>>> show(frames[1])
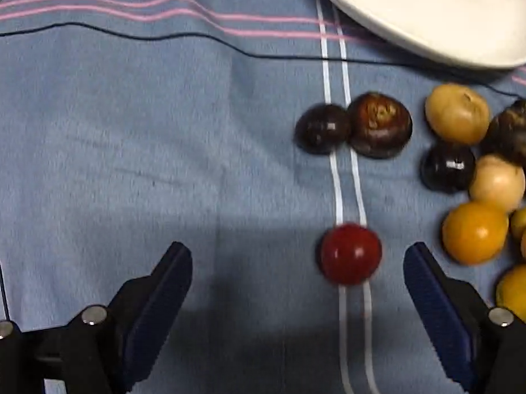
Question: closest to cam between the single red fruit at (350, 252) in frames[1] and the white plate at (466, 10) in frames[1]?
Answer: single red fruit

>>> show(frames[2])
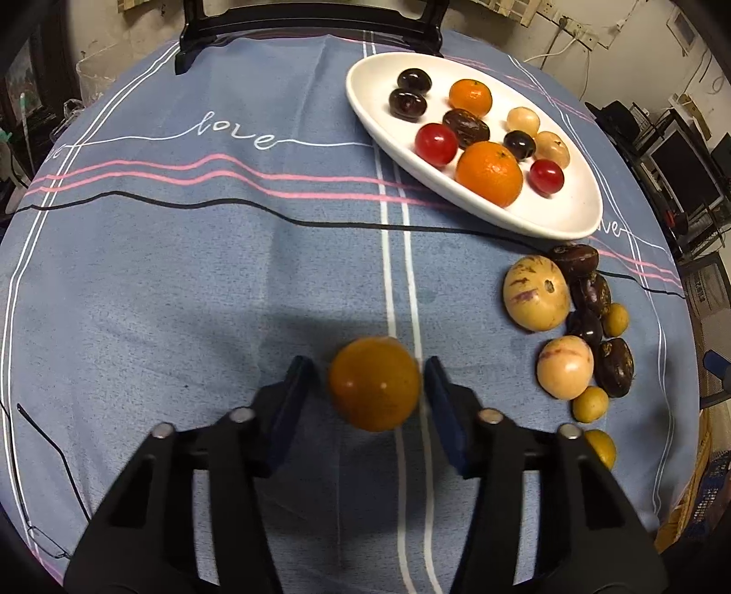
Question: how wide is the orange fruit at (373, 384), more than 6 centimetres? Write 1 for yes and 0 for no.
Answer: 0

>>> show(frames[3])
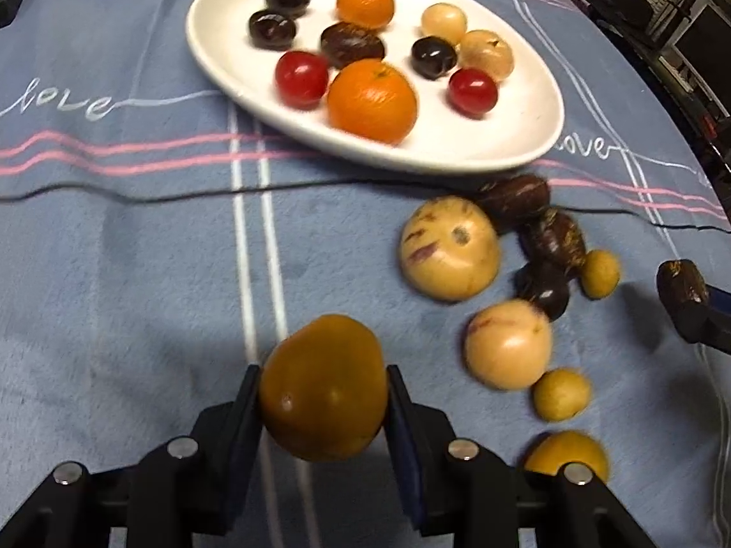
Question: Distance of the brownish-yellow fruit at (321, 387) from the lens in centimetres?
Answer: 9.2

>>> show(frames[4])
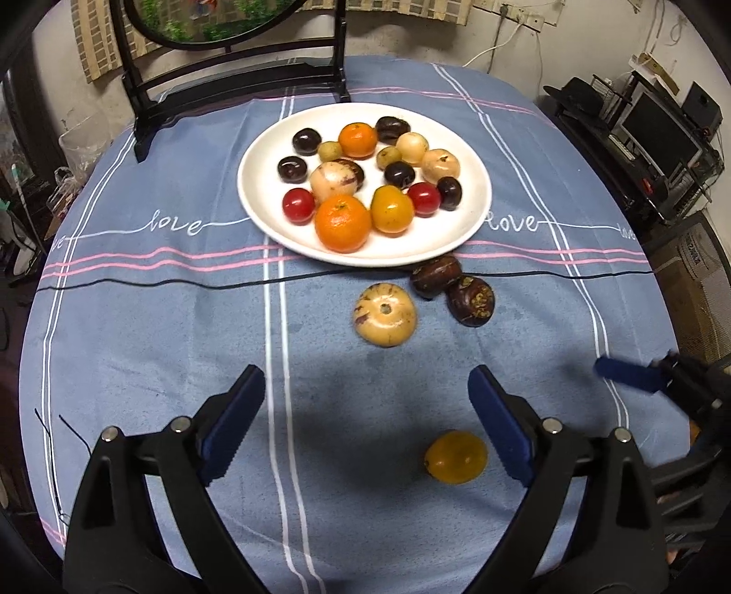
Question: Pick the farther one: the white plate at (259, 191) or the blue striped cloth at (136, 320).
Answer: white plate

